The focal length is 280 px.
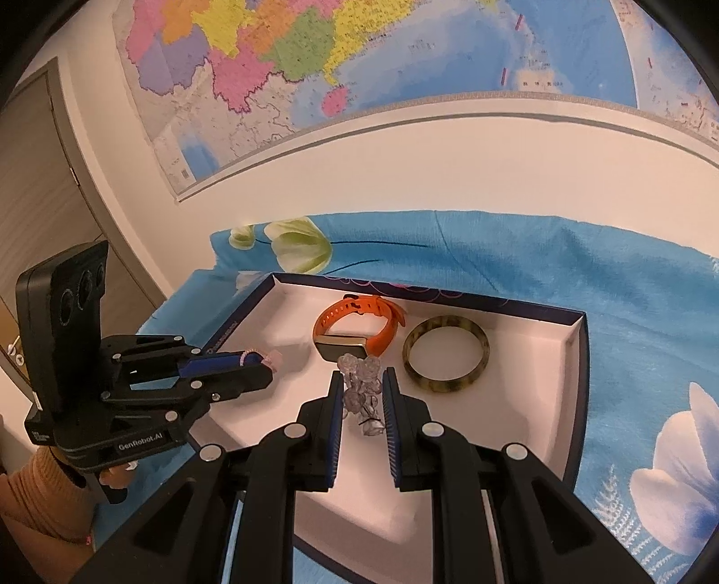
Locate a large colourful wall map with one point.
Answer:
(360, 59)

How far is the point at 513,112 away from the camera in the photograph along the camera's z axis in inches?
5.88

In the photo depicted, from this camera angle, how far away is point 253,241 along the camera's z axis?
0.415m

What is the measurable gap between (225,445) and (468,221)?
11.25 inches

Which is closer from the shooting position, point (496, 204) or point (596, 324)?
point (596, 324)

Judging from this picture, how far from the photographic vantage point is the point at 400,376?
0.607 ft

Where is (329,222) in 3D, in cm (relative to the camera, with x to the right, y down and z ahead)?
(-3.9, -10.7, 32.0)

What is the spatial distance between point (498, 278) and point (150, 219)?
997mm

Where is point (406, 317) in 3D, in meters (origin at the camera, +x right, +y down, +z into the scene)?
(0.036, 0.005, 0.218)

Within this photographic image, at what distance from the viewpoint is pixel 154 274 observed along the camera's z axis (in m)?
1.047

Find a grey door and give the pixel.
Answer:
[41,189]

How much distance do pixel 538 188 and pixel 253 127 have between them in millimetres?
330

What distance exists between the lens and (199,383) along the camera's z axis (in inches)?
5.22

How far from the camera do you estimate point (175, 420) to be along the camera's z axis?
105 mm

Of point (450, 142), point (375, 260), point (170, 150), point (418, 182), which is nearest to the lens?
point (450, 142)

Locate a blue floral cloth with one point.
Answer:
[629,288]

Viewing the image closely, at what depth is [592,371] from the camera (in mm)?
132

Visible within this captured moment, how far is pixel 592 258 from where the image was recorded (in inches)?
6.70

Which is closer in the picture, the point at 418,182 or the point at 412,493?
the point at 412,493

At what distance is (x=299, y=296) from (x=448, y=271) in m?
0.156
